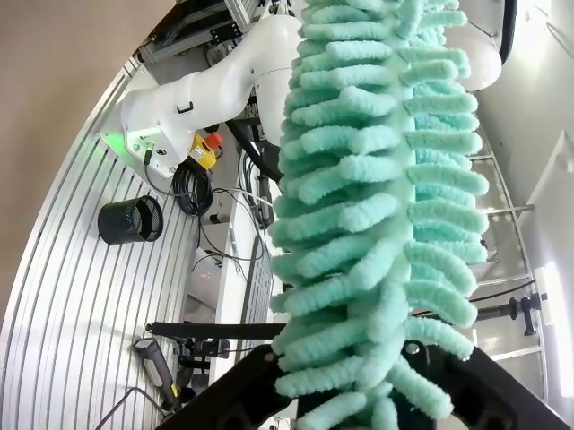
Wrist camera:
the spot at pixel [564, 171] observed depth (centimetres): 188.6
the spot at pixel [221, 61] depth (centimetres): 53.8
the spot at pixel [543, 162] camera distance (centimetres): 218.4
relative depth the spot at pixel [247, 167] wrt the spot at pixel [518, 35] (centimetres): -108.7
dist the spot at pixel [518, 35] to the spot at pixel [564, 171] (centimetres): 131.9
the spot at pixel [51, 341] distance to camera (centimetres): 38.7
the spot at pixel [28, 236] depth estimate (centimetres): 26.6
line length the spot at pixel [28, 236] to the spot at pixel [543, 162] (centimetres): 322.1
